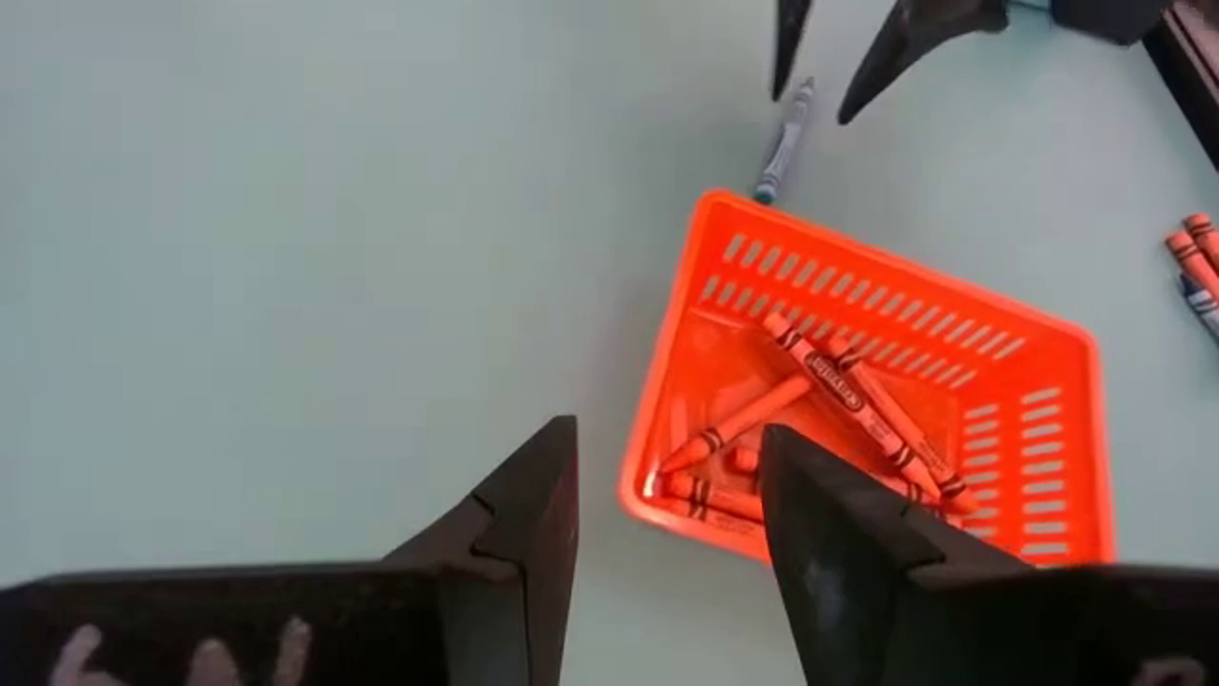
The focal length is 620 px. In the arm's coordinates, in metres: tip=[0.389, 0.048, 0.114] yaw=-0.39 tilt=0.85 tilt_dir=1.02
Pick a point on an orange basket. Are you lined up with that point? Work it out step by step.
Orange basket: pixel (867, 412)
Spot straight below the gripper: (620, 515)
Error right in the image ~ 0.101 m
Error up in the image ~ 0.050 m
Image right, in the arm's axes = (cos(yaw), sin(yaw)) = (cos(-0.39), sin(-0.39)) = (0.925, -0.380)
Image up, in the arm's axes = (-sin(yaw), cos(yaw)) = (0.380, 0.925)
Move = error right * image right + error up * image up = 0.101 * (0.925, -0.380) + 0.050 * (0.380, 0.925) = (0.112, 0.008) m
Goal = tip + move = (0.389, 0.048) + (0.112, 0.008) = (0.501, 0.056) m
Distance to move = sqrt(0.112**2 + 0.008**2) = 0.112 m
Lined up (within 0.02 m)? 0.112 >= 0.02, so no
